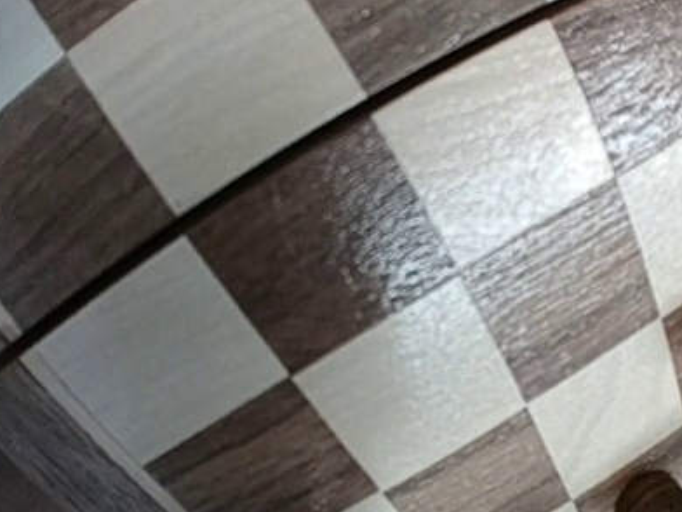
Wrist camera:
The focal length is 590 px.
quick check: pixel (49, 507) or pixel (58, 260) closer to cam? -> Pixel (58, 260)
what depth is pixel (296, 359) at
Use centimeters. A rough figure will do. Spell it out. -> Nine centimetres
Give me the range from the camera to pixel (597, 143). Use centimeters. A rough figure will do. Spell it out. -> Eight centimetres
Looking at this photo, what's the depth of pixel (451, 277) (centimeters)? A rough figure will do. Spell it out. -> Nine centimetres
